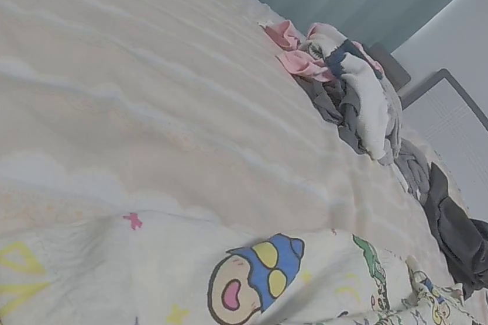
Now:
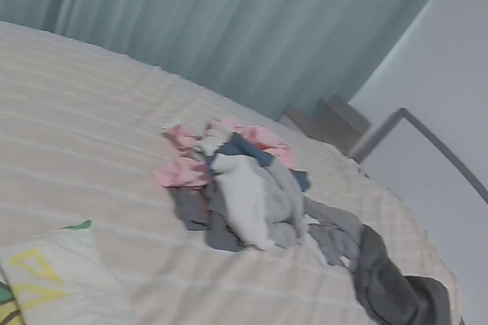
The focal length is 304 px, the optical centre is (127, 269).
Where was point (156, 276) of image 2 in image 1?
[326, 152]
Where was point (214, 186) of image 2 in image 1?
[343, 83]
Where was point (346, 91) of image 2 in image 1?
[389, 42]
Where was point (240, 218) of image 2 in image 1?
[368, 119]
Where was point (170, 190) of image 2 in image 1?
[297, 79]
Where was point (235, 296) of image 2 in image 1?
[375, 192]
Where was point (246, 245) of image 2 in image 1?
[365, 150]
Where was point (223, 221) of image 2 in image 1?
[355, 119]
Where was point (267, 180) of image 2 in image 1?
[383, 90]
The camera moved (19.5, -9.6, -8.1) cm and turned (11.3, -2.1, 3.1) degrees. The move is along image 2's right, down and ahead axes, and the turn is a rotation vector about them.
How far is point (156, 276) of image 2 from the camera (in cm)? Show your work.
In image 1: (326, 152)
Lens distortion: too large to triangulate
Depth ≈ 39.1 cm
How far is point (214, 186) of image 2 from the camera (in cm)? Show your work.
In image 1: (343, 83)
Lens distortion: too large to triangulate
Depth ≈ 49.8 cm
